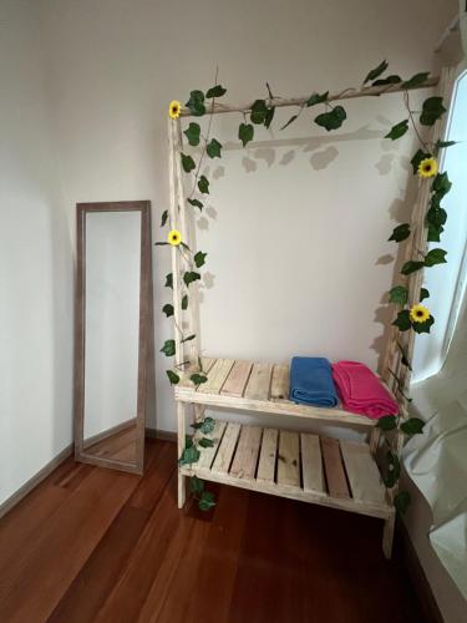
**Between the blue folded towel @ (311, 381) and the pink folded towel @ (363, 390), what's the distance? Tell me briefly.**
Just about 17 cm.

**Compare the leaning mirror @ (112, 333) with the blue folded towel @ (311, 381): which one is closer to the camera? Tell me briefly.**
Going with the blue folded towel.

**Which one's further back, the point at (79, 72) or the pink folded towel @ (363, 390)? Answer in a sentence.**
The point at (79, 72) is the farther one.

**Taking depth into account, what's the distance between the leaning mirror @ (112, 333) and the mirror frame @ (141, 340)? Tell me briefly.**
Around 21 cm.

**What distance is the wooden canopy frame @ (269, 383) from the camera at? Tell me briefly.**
127 cm from the camera.

